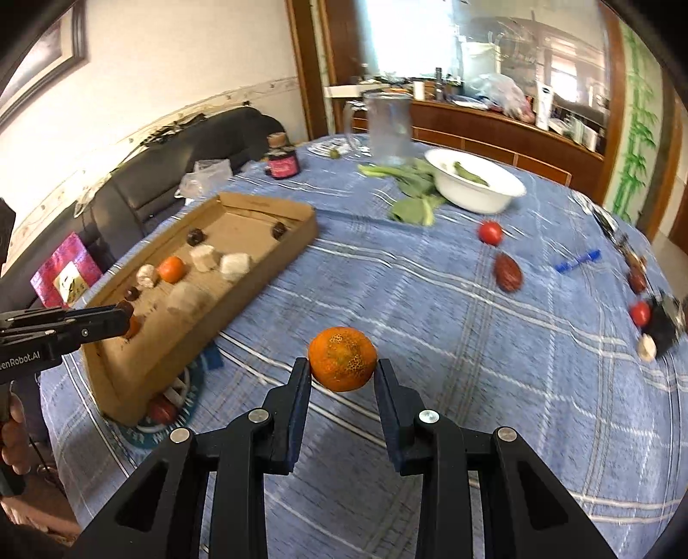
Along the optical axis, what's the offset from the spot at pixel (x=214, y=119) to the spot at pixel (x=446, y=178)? -0.680 m
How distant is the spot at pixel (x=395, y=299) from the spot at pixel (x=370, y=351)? 0.123 m
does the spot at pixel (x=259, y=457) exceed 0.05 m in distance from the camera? yes
